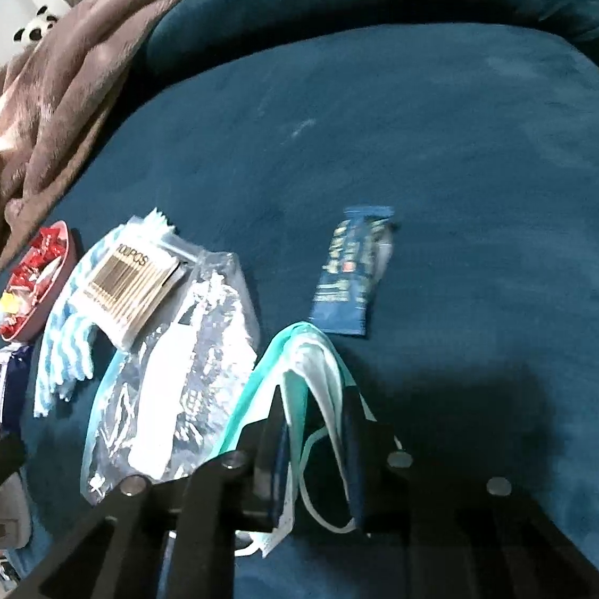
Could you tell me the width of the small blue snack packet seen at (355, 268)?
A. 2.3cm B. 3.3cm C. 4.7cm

B.

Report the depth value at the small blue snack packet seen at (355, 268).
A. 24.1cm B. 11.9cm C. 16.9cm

C.

